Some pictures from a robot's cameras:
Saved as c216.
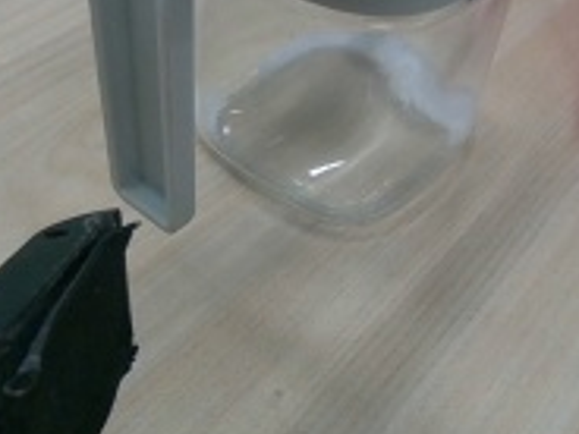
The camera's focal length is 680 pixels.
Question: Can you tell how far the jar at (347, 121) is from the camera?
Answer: 0.218m

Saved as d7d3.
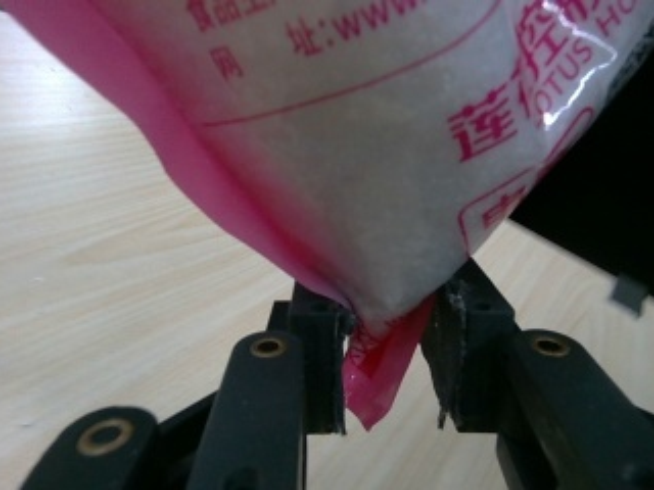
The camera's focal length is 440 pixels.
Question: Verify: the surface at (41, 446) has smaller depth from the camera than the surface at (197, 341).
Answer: yes

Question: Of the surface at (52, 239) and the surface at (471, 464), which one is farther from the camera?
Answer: the surface at (52, 239)

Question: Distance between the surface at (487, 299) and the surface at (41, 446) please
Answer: 0.126m

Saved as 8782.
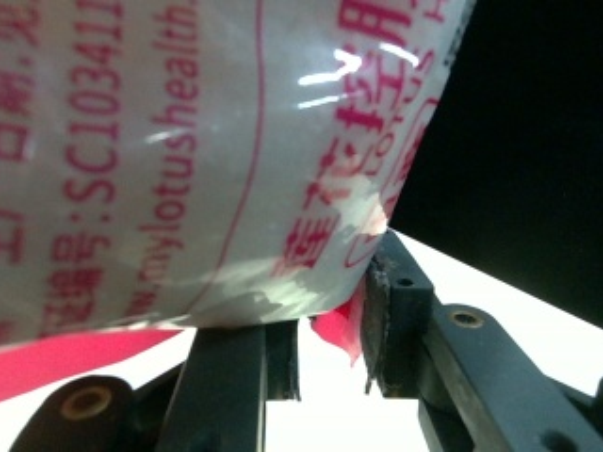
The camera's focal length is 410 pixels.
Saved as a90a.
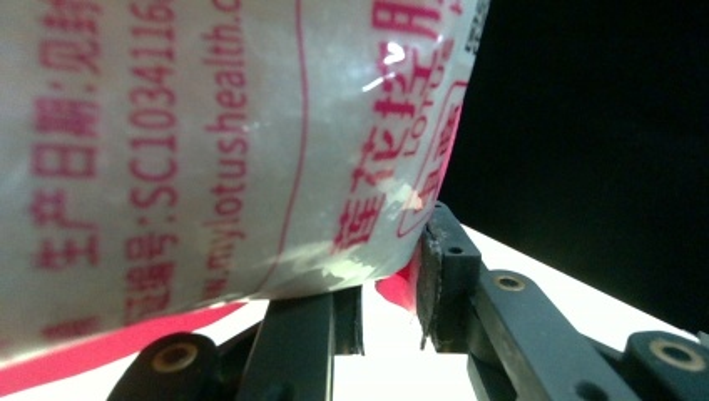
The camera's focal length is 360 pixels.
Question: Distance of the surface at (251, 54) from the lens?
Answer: 0.043m

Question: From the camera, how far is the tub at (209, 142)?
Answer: 0.044m

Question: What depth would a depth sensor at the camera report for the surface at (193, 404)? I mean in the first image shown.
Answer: 0.151m

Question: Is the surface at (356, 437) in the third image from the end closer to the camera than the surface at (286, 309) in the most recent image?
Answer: no

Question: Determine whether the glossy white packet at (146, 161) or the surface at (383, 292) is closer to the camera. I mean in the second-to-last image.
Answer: the glossy white packet at (146, 161)

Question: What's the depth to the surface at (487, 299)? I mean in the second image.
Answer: 0.077m

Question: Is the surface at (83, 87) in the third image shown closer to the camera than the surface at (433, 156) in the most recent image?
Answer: yes

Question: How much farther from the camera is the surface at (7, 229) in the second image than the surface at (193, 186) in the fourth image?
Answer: 0.144m

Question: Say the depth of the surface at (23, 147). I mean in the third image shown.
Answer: 0.043m

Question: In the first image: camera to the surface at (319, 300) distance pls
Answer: 0.170m

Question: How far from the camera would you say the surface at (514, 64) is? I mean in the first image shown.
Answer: 0.245m

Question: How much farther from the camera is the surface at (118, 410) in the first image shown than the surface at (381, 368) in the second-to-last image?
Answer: 0.068m

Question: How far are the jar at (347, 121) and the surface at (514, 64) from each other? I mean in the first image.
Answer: 0.074m

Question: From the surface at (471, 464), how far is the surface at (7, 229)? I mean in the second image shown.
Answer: 0.208m

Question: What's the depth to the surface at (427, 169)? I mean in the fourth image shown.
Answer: 0.065m

